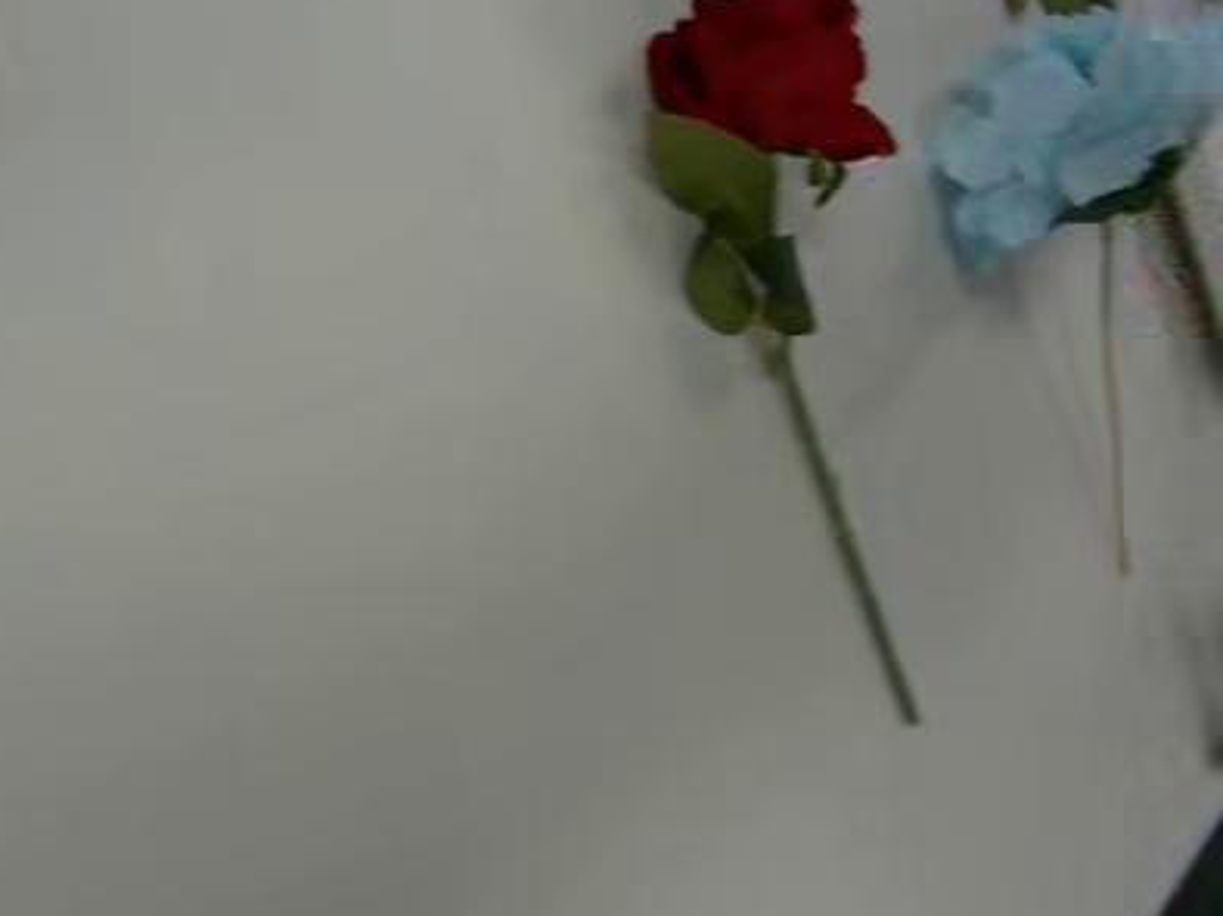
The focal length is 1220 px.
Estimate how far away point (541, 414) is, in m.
0.42
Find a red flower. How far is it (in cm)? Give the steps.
Pixel: (780, 63)
Opposite edges: (659, 105), (865, 58)
Size in pixels = √((865 - 659)² + (105 - 58)²) = 211 px
True size ≈ 7.7 cm
Distance from the camera = focal length · true size / size in pixels = 1220 · 7.7 / 211 = 44.5 cm
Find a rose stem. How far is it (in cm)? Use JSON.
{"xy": [780, 361], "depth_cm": 50.1}
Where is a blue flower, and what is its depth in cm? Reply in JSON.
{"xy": [1050, 119], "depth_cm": 55.5}
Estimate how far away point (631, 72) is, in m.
0.47
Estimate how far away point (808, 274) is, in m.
0.52
